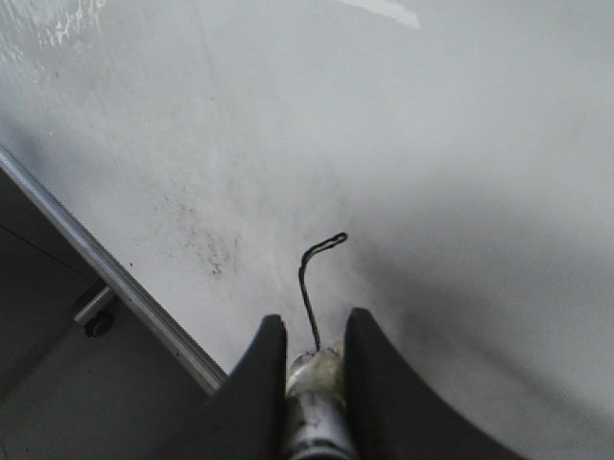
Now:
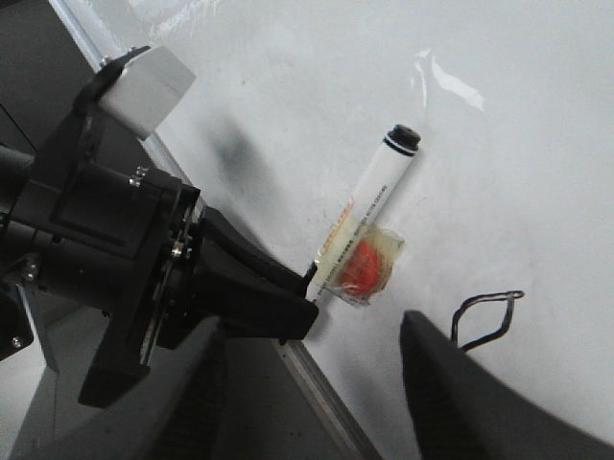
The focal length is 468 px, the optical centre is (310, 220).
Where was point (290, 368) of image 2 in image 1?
[186, 364]
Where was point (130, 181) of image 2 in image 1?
moved
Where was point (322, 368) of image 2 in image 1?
[215, 355]
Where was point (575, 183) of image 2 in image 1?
[363, 99]
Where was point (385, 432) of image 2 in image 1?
hidden
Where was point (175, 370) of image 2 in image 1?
on the gripper
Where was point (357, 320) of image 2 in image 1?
[227, 299]
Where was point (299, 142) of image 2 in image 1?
[122, 124]
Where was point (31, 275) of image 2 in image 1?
moved
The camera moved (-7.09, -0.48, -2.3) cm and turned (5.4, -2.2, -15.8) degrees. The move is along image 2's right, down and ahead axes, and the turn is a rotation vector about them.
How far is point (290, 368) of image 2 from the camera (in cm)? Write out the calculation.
Match in image 1: (186, 364)
Lens distortion: small
Without the rotation = (186, 364) rotated by (-5.4, 2.2, 15.8) degrees = (160, 373)
Shift in x = 160 - 290 = -130 px
Pixels from centre = 160 - 310 = -150 px
Depth = (focal length × move right - pixels from centre × move ahead) / shift = (468 × (-7.09) - (-150) × (-2.3)) / (-130) = (-3318.12 - 345) / (-130) = -3663.12 / (-130) = 28.2 cm
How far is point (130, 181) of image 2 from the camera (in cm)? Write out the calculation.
Match in image 1: it moved, so can't triangulate
Depth ≈ 21.0 cm
